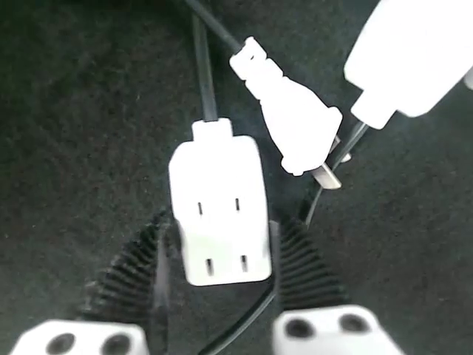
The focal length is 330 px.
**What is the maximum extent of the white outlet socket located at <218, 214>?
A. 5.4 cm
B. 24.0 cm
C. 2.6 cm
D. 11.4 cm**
A

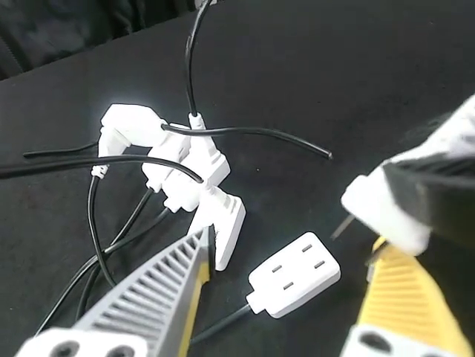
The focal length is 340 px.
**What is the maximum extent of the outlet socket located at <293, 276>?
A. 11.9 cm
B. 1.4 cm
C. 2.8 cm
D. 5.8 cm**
D

